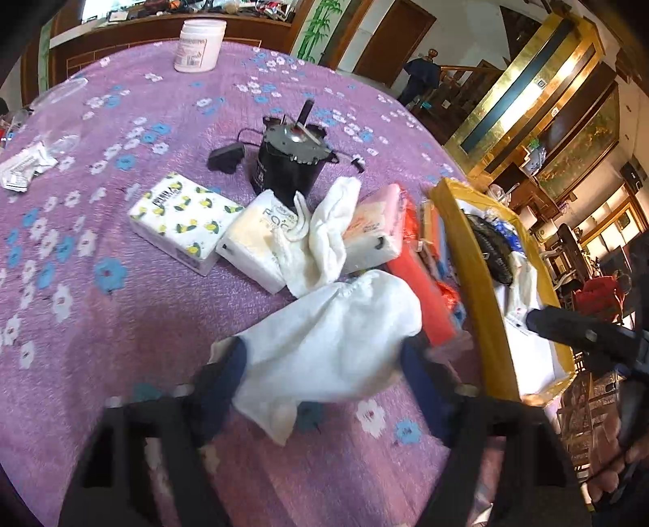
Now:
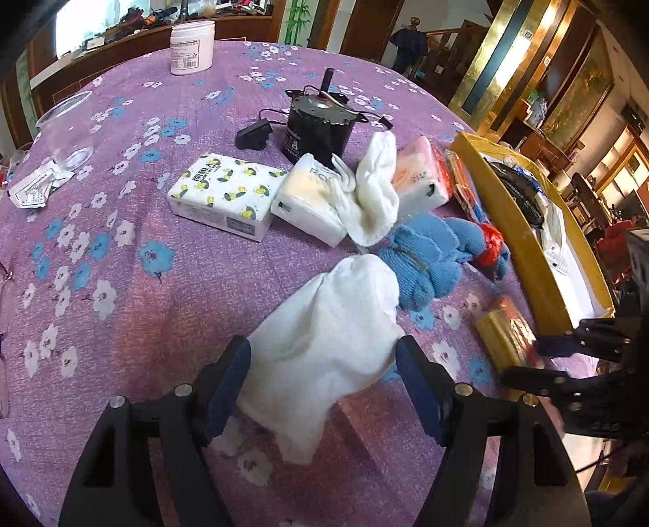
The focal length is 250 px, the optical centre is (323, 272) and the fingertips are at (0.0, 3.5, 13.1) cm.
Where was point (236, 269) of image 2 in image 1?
[178, 300]
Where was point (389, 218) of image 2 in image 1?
[329, 275]
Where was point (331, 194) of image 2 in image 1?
[275, 243]
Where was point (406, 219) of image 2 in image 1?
[353, 269]
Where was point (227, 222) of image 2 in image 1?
[176, 252]
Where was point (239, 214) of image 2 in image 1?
[186, 248]
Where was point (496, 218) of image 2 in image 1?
[462, 273]
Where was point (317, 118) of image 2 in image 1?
[284, 155]
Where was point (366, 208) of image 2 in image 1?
[314, 257]
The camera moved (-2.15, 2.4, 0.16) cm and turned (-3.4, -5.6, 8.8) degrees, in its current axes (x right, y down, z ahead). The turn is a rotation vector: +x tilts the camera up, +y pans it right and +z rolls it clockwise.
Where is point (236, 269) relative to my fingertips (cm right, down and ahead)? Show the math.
In image 1: (178, 300)
Lens distortion: too large to triangulate
Estimated depth: about 14.6 cm
Right of the camera: about -5.3 cm
Down from the camera: about -0.2 cm
Offset = (right, down, depth) - fingertips = (-5.3, -0.2, 14.6) - (0.0, 3.5, 13.1) = (-5.3, -3.7, 1.5) cm
Between the fingers? no
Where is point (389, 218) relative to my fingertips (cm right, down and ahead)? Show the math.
In image 1: (329, 275)
Lens distortion: too large to triangulate
Estimated depth: about 14.2 cm
Right of the camera: about 3.9 cm
Down from the camera: about -3.2 cm
Offset = (right, down, depth) - fingertips = (3.9, -3.2, 14.2) - (0.0, 3.5, 13.1) = (3.9, -6.7, 1.1) cm
Between the fingers? no
